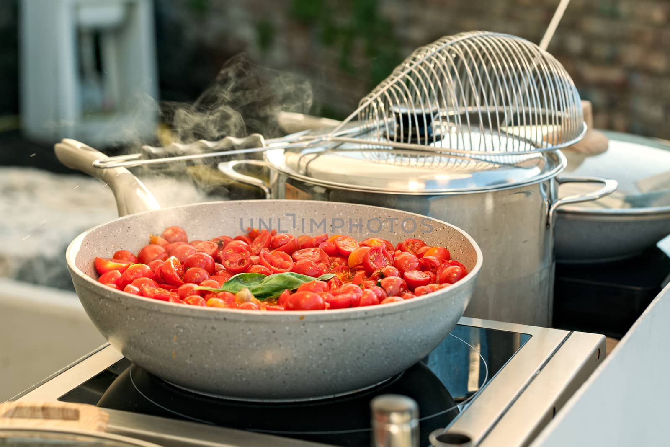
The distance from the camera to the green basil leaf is 806 mm.
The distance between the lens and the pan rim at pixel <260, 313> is 716 mm.
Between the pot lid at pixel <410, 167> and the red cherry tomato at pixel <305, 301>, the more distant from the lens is the pot lid.
